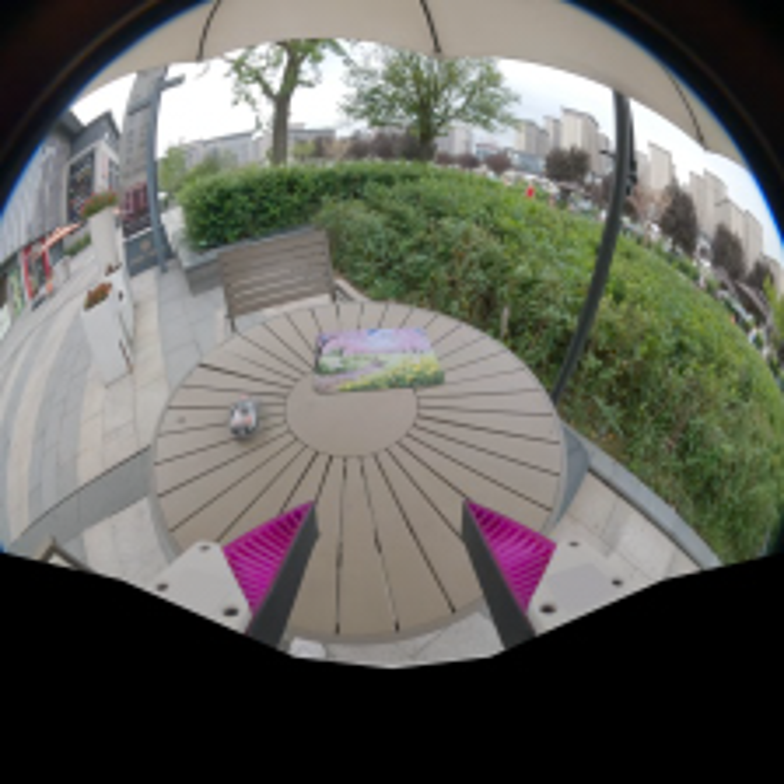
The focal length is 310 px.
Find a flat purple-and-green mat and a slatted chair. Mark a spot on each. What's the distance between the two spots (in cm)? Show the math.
Flat purple-and-green mat: at (379, 355), depth: about 68.0 cm
Slatted chair: at (281, 271), depth: about 117.2 cm
Difference in the image plane: about 61.6 cm
Depth difference = 117.2 - 68.0 = 49.2 cm
Total distance = sqrt(difference in the image plane^2 + depth difference^2) = sqrt(61.6^2 + 49.2^2) = 78.8 cm
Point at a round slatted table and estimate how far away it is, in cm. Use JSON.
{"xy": [421, 474], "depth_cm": 46.6}
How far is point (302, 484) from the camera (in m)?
0.439
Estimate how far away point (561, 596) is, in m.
0.065
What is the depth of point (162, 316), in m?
2.393
